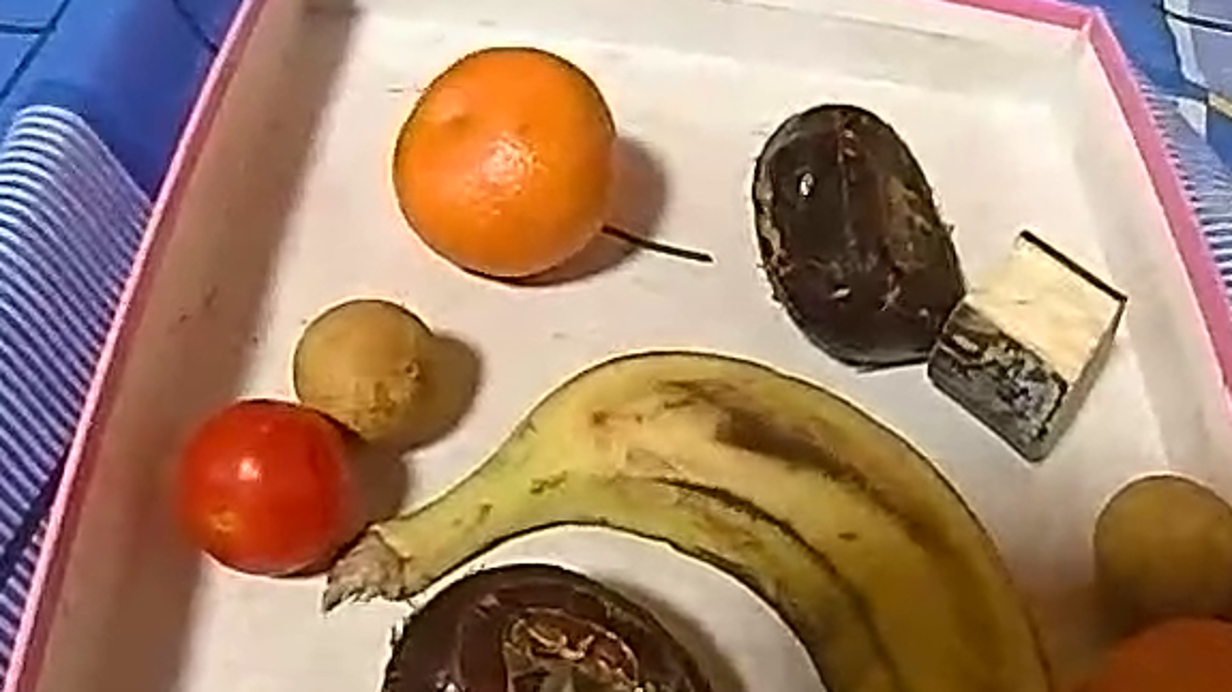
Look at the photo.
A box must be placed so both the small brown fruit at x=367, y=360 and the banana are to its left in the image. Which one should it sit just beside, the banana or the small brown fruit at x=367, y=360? the banana
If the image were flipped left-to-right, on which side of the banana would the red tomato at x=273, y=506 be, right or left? right
